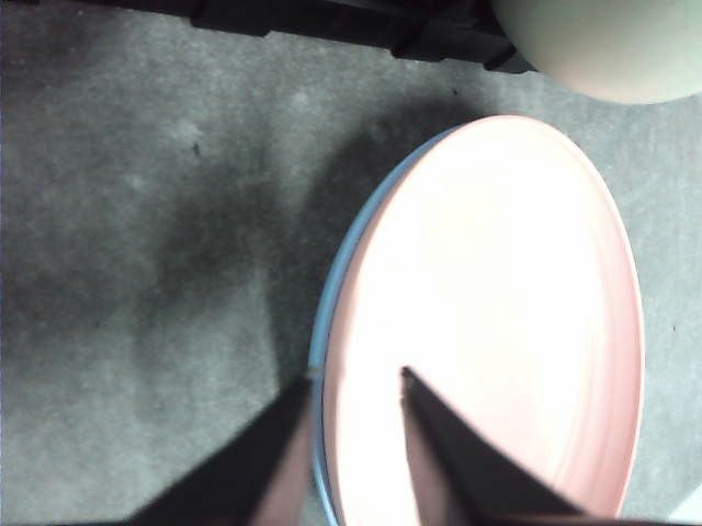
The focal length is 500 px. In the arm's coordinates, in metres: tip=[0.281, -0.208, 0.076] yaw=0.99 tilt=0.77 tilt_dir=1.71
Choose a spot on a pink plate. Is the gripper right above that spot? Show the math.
Pink plate: at (490, 276)
Going straight down, the gripper lands at: (338, 379)
Gap right in the picture ≈ 0.107 m
Gap up in the picture ≈ 0.036 m
Picture right, in the arm's axes = (cos(yaw), sin(yaw)) = (cos(0.99), sin(0.99)) = (0.549, 0.836)
Picture up, in the arm's axes = (-sin(yaw), cos(yaw)) = (-0.836, 0.549)
Move = gap right × picture right + gap up × picture up = 0.107 × (0.549, 0.836) + 0.036 × (-0.836, 0.549) = (0.029, 0.109) m
Target = tip + move = (0.281, -0.208) + (0.029, 0.109) = (0.310, -0.099) m
Length of the move = √(0.029² + 0.109²) = 0.113 m
Lined up (within 0.02 m)? 0.113 ≥ 0.02, so no
